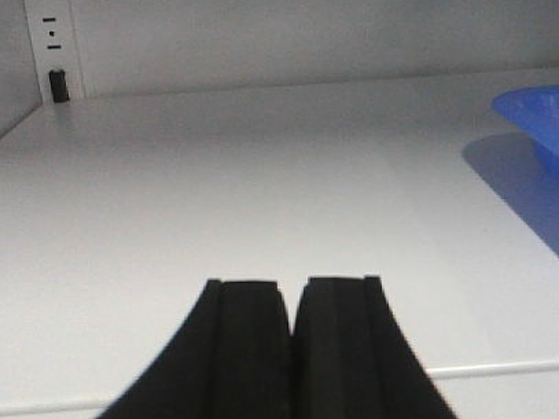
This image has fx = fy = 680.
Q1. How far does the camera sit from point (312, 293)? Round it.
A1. 0.11 m

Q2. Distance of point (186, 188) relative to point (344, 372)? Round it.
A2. 0.24 m

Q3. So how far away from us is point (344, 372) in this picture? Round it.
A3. 0.09 m

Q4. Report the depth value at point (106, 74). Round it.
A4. 0.51 m

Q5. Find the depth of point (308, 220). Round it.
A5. 0.28 m

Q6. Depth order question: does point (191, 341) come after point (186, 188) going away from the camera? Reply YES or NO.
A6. NO

